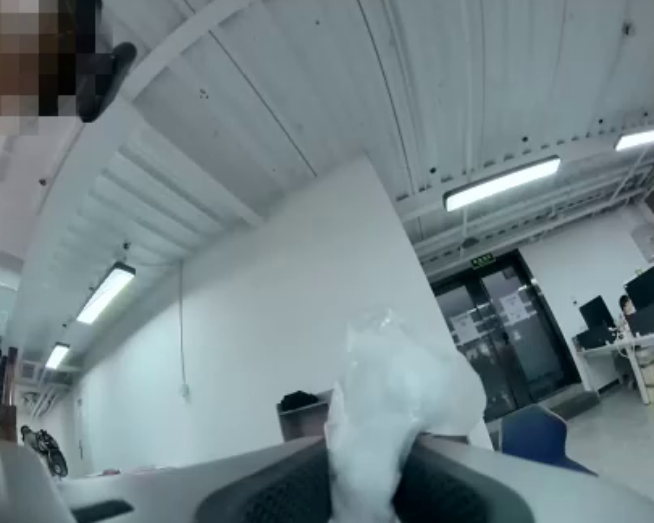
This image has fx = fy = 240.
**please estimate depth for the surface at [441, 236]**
110.0 inches

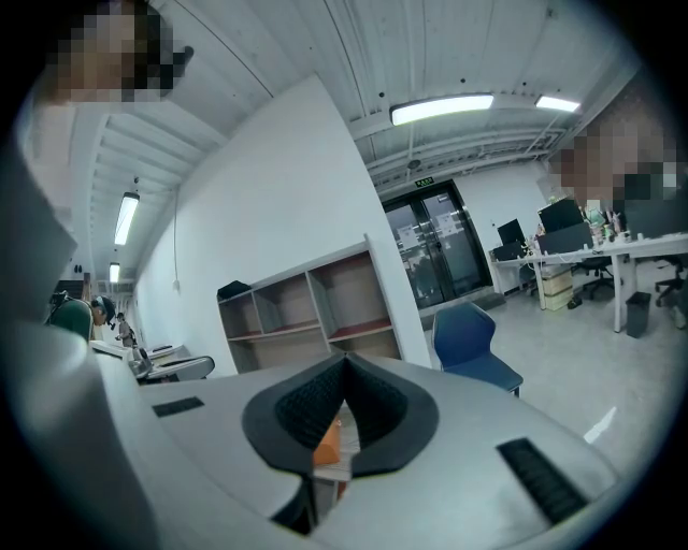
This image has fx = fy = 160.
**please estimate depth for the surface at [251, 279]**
33.3 inches

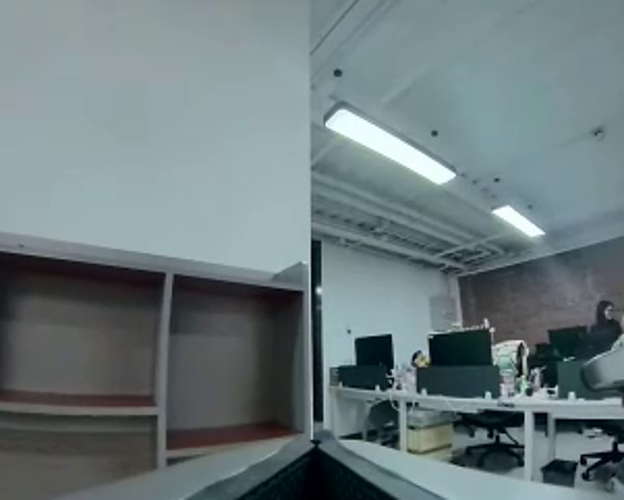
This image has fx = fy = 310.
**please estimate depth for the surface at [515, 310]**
174.3 inches

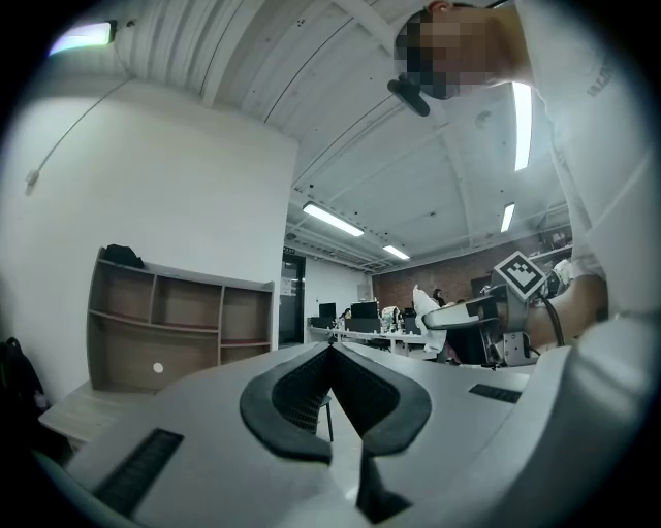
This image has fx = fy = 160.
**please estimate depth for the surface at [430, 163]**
64.0 inches

